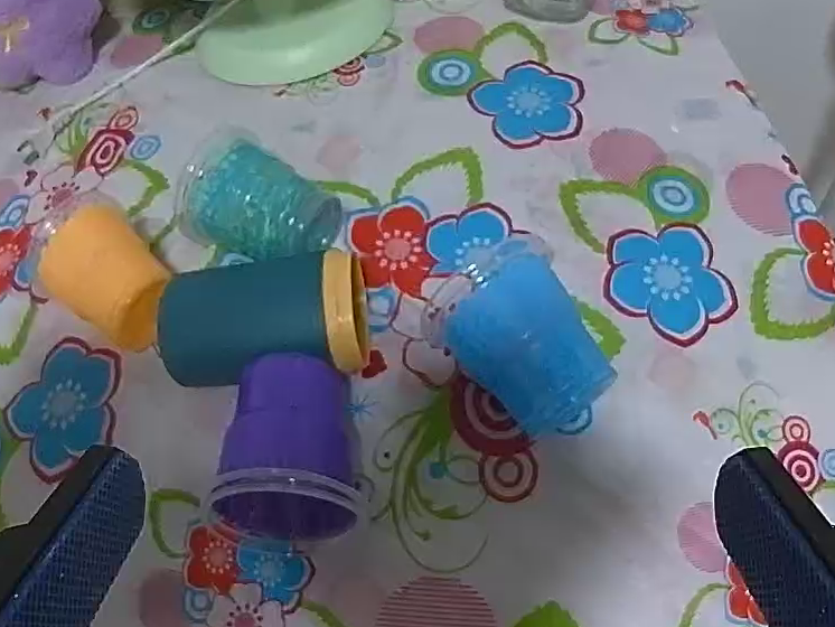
[request] If the purple cup is the target, which direction of camera turn would worsen the aim, right or left?
[reply] right
[request] After a vertical flip (top swapped with bottom), which half of the image would the purple cup be in, right or left?
[reply] left
